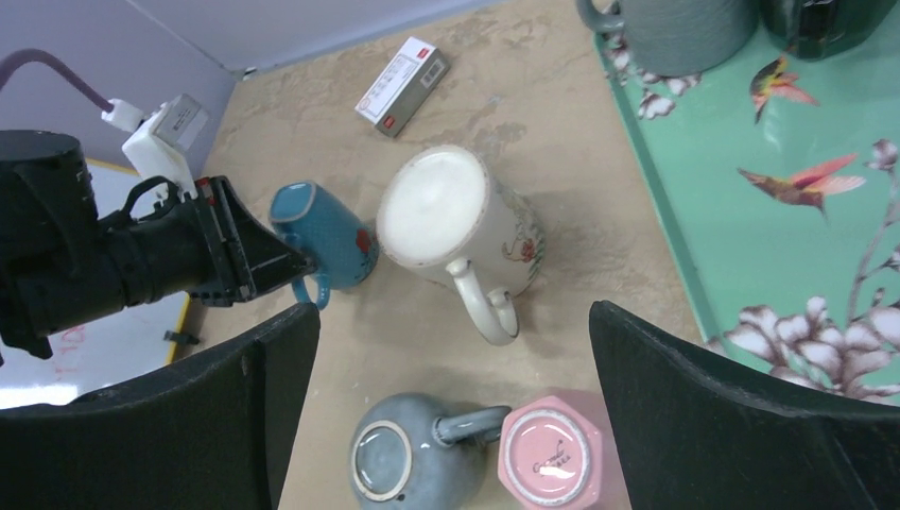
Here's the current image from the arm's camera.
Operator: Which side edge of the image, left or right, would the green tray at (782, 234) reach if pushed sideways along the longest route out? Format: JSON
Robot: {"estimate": "left"}
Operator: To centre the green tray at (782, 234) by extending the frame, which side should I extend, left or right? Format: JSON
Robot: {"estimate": "right"}
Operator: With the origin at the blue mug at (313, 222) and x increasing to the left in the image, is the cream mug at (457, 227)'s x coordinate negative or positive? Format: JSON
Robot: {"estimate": "negative"}
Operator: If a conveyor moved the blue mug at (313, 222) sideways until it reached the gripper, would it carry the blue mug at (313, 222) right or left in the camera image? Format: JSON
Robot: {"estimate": "right"}
